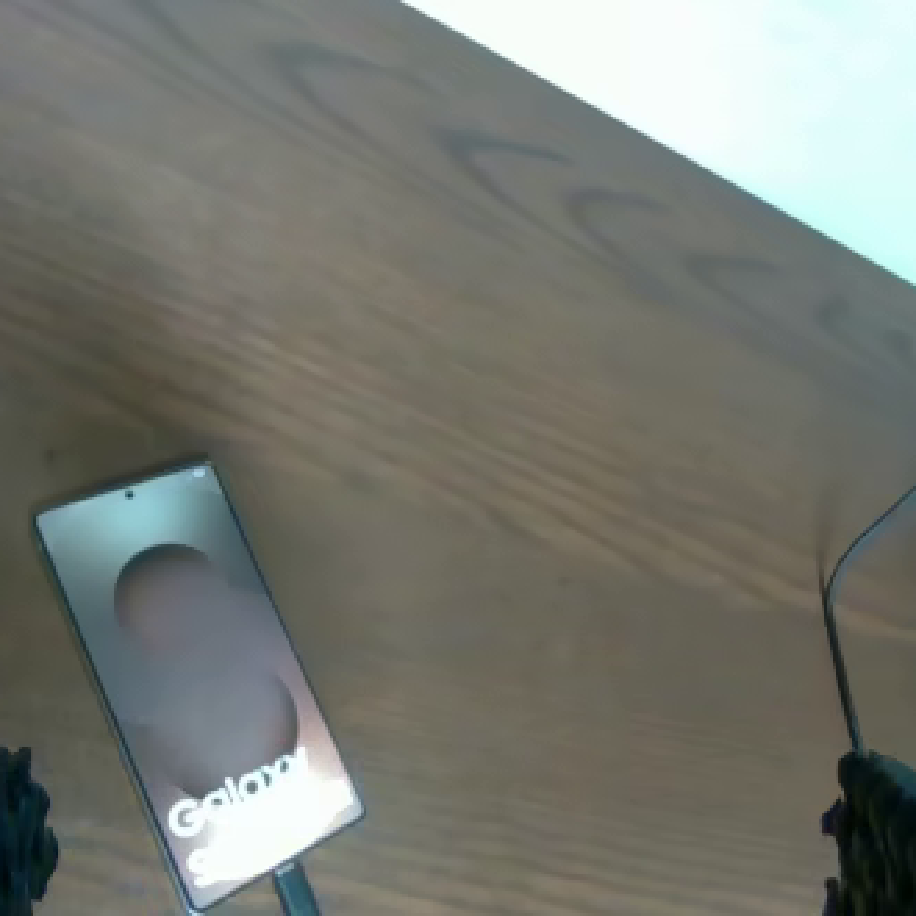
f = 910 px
What's the actual width across the phone at column 215, row 714 (inches)?
2.9 in

What size is the phone at column 215, row 714 along its longest edge (inches)?
6.3 in

